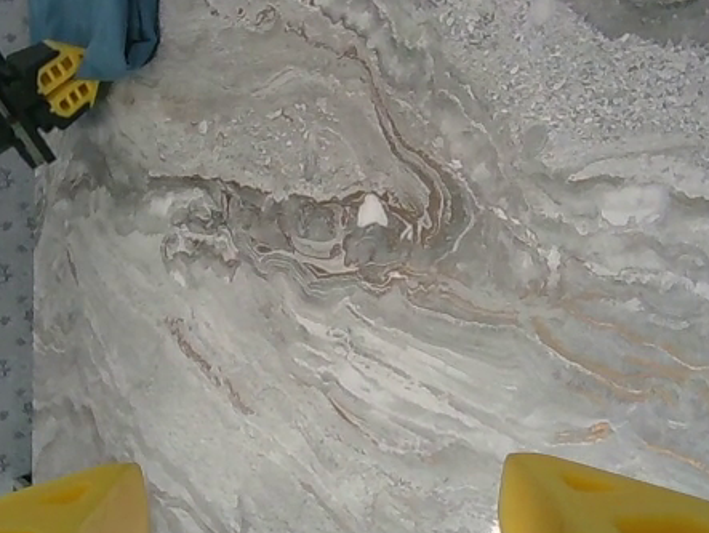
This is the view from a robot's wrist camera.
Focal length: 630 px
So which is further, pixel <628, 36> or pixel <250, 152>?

pixel <250, 152>

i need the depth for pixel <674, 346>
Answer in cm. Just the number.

23.2

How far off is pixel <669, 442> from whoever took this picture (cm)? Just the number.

23.3

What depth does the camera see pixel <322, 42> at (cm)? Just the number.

35.8

